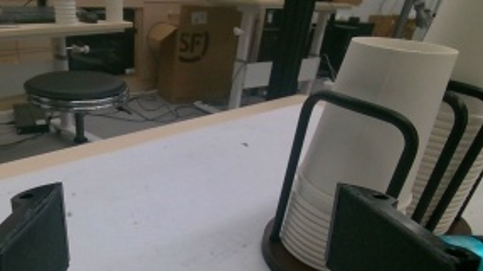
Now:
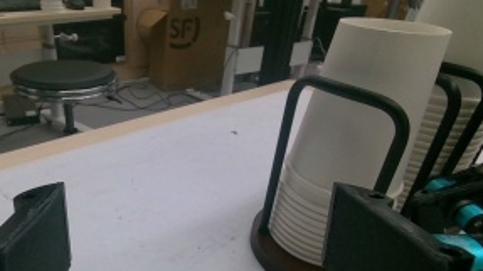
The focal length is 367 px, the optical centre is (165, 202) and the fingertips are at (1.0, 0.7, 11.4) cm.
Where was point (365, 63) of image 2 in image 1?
[376, 80]
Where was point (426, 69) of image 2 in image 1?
[434, 87]
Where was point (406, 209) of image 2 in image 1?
[414, 220]
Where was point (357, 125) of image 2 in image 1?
[368, 138]
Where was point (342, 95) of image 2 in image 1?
[353, 108]
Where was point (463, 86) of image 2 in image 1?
[470, 104]
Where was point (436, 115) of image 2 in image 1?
[443, 131]
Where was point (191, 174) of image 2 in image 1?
[203, 183]
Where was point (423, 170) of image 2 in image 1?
[430, 184]
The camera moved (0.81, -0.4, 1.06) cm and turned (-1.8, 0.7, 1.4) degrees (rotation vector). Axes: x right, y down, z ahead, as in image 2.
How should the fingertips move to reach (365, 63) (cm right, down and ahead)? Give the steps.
Same point in image 1: (376, 80)
Lens distortion: small
Without the rotation = (376, 80) rotated by (1.8, -0.7, -1.4) degrees = (369, 63)
Disparity in x = 369 - 365 = 4 px, too small to triangulate
Estimated depth ≈ 18.5 cm
Right of the camera ≈ 10.2 cm
Down from the camera ≈ -7.1 cm
Offset = (right, down, depth) - fingertips = (10.2, -7.1, 18.5) - (1.0, 0.7, 11.4) = (9.2, -7.8, 7.1) cm
If I closed now, would that point be between the fingertips? no
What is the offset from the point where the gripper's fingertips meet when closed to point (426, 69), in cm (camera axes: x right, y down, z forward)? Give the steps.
Same point in image 1: (434, 87)
Lens distortion: small
Without the rotation = (434, 87) rotated by (1.8, -0.7, -1.4) degrees = (427, 69)
Disparity in x = 427 - 426 = 1 px, too small to triangulate
Estimated depth ≈ 18.4 cm
Right of the camera ≈ 13.3 cm
Down from the camera ≈ -6.7 cm
Offset = (right, down, depth) - fingertips = (13.3, -6.7, 18.4) - (1.0, 0.7, 11.4) = (12.3, -7.4, 7.0) cm
If I closed now, would that point be between the fingertips? no
